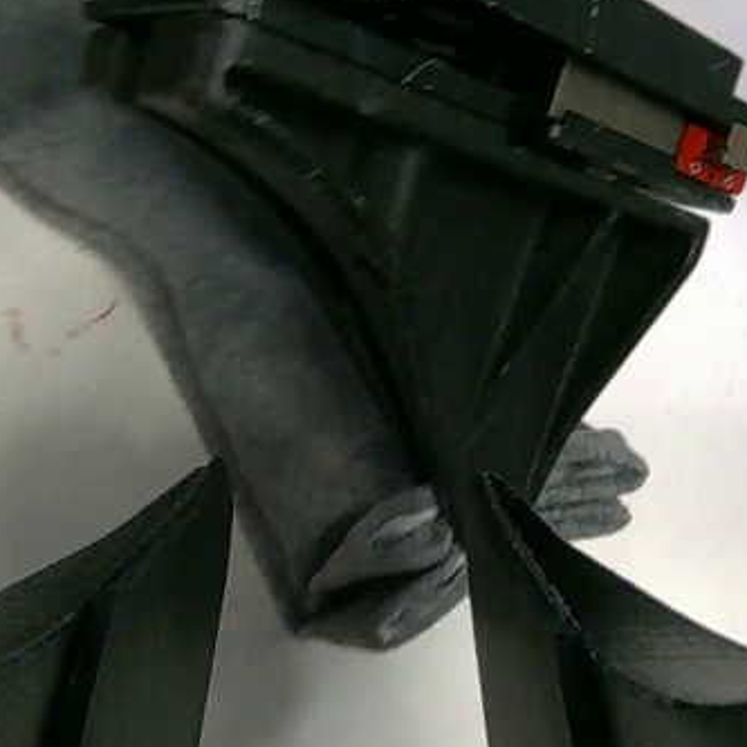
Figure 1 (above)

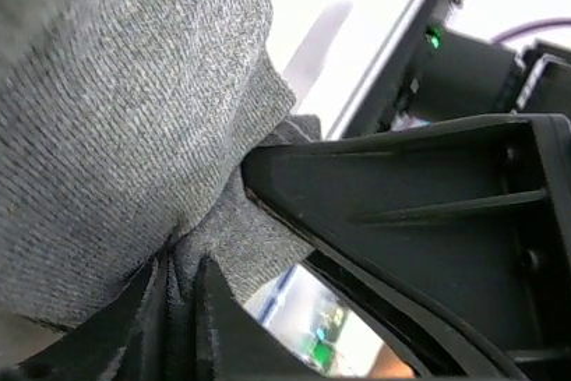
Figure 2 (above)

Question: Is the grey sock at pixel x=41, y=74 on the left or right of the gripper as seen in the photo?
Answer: Left.

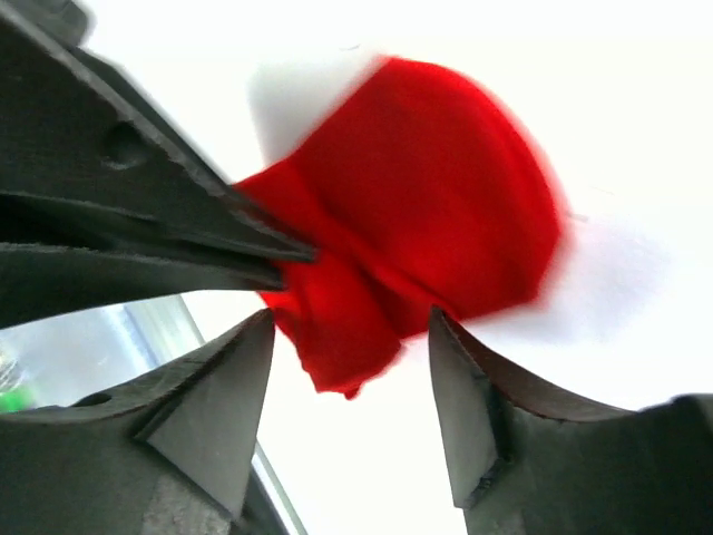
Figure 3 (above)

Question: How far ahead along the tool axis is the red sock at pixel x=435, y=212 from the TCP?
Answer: 1.5 cm.

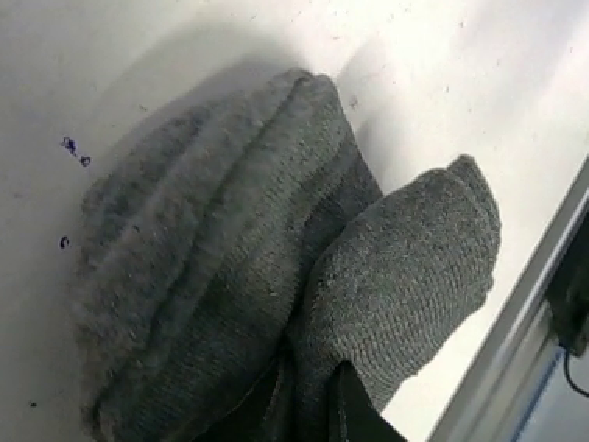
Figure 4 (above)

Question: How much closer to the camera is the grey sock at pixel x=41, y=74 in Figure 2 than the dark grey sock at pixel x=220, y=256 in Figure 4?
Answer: 2.6 cm.

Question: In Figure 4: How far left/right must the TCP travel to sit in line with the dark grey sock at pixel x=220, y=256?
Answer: 1.6 cm left.

